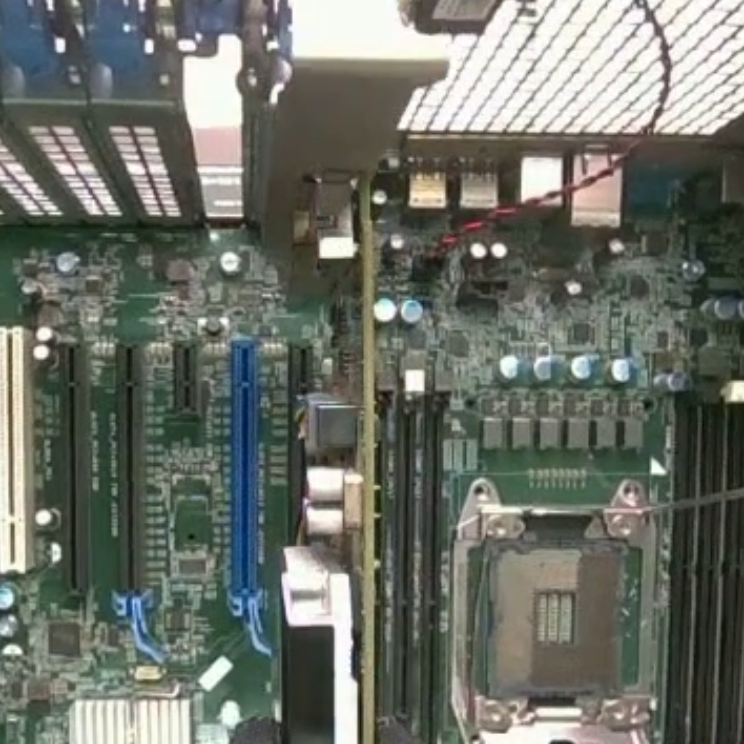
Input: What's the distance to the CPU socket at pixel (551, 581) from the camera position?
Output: The CPU socket at pixel (551, 581) is at a depth of 308 millimetres.
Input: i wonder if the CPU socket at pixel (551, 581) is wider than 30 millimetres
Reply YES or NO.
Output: YES.
